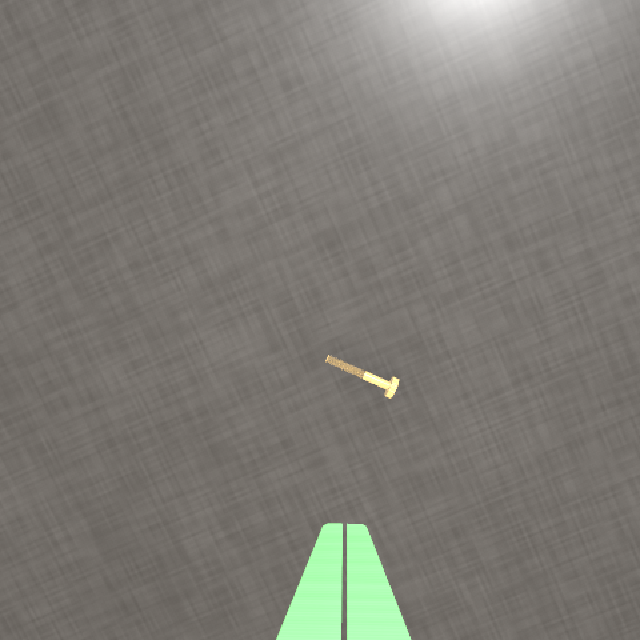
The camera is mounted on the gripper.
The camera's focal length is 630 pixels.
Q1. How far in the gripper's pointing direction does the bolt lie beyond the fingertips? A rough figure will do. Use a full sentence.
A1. The fingertips would come level with the bolt after a forward move of 105 mm.

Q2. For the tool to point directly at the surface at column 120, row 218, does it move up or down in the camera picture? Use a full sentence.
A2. As shown by the wrist cam, the gripper reaches the surface at column 120, row 218 in aim by moving up.

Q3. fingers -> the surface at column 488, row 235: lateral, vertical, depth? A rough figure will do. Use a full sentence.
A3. From the current fingertip position, the surface at column 488, row 235 is reached by moving 48 mm to the right, 49 mm up and 112 mm forward.

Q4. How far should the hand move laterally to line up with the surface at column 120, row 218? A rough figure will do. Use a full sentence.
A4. Lining my fingers up with the surface at column 120, row 218 takes a sideways move of 77 mm to the left.

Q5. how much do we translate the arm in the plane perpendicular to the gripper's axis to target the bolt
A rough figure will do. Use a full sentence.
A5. Before approaching the bolt, the arm must first move 7 mm to the right and 2 mm up.

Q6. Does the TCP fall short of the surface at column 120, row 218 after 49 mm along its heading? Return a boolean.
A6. true

